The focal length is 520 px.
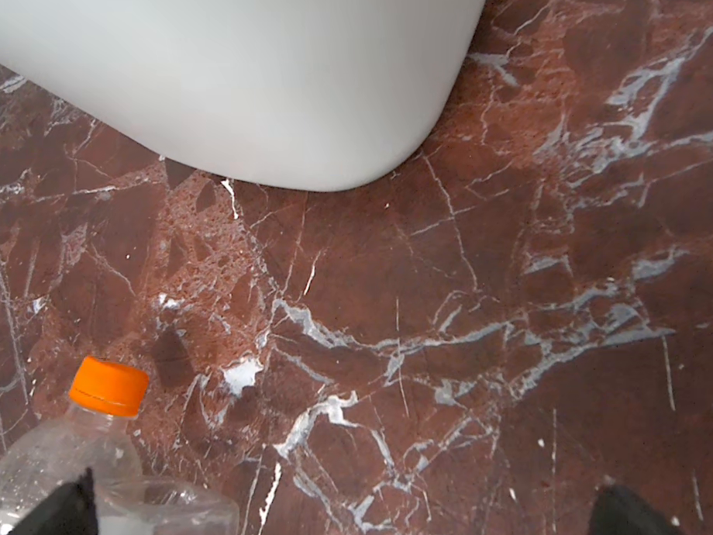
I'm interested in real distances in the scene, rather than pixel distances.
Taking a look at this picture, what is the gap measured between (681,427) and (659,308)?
3.5cm

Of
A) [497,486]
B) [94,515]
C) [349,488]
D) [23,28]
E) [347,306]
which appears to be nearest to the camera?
[94,515]

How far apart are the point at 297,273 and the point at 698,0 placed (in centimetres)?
19.8

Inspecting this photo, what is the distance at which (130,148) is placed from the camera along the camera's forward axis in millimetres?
337

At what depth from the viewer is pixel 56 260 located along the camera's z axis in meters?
0.338

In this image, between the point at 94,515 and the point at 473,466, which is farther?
the point at 473,466

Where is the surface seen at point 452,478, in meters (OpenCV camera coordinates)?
(0.034, 0.070, 0.199)

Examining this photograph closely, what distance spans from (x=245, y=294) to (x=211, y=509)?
0.299 feet

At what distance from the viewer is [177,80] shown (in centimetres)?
15.9

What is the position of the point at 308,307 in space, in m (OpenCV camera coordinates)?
(-0.023, 0.016, 0.245)

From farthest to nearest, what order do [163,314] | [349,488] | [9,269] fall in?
1. [9,269]
2. [163,314]
3. [349,488]

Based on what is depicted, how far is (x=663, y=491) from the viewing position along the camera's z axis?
17.2 centimetres

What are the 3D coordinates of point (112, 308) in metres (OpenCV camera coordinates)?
(-0.142, 0.021, 0.302)

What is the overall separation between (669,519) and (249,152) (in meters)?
0.183

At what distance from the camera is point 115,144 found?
1.134 ft

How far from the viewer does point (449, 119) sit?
23.8 cm

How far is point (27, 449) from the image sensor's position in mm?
218

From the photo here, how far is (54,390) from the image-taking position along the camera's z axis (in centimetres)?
30.3

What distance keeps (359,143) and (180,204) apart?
0.468 feet

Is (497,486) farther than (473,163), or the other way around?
(473,163)

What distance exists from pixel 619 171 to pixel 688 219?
28 millimetres

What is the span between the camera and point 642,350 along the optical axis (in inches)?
7.21

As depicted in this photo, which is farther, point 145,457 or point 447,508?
point 145,457
